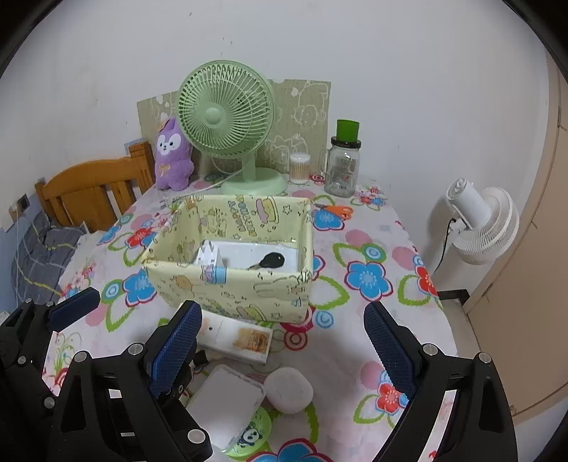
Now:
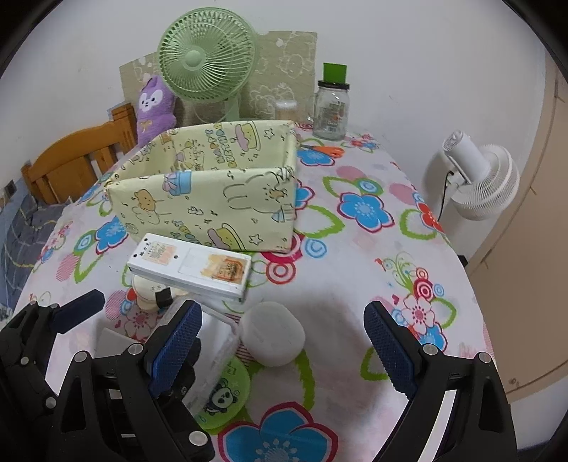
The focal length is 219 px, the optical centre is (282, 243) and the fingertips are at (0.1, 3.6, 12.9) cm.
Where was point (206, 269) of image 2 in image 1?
[237, 341]
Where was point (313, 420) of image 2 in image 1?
[316, 450]
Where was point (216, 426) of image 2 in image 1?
[245, 454]
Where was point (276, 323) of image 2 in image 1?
[292, 384]
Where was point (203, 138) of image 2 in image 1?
[226, 208]
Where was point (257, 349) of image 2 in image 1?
[277, 402]
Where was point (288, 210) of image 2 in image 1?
[304, 299]
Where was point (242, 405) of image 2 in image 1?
[265, 440]
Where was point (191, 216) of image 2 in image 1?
[224, 298]
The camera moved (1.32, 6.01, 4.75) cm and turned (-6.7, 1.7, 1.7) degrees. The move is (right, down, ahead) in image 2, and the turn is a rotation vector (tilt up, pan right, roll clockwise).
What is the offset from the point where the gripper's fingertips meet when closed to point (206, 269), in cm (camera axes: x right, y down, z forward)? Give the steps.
Match in image 1: (237, 341)
Lens distortion: too large to triangulate
Depth by eye ≈ 18.5 cm
Right of the camera ≈ -6.7 cm
Down from the camera ≈ 2.3 cm
From the fingertips = (right, down, depth) − fingertips = (-6.7, 2.3, 18.5) − (0.1, 3.6, 12.9) = (-6.8, -1.3, 5.6) cm
Would closing now pinch that exact spot? no
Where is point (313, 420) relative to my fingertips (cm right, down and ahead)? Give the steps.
Match in image 1: (316, 450)
Lens distortion: too large to triangulate
Depth by eye ≈ 12.1 cm
Right of the camera ≈ 2.3 cm
Down from the camera ≈ 13.0 cm
From the fingertips = (right, down, depth) − fingertips = (2.3, 13.0, 12.1) − (0.1, 3.6, 12.9) = (2.2, 9.4, -0.8) cm
Would closing now pinch that exact spot? no
